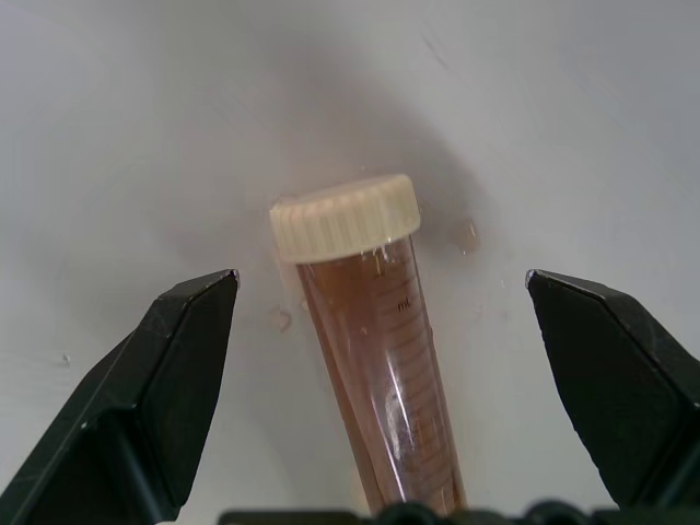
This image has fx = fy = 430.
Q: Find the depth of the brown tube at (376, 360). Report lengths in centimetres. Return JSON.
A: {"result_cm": 10.7}
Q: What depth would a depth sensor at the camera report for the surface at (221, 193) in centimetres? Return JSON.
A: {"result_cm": 11.2}
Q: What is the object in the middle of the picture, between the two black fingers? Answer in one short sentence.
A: It is a capped tube with brownish contents and measuring marks on its side.
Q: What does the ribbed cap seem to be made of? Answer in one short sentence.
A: The cap seems to be made of plastic.
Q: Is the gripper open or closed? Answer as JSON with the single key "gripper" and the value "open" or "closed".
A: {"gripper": "open"}
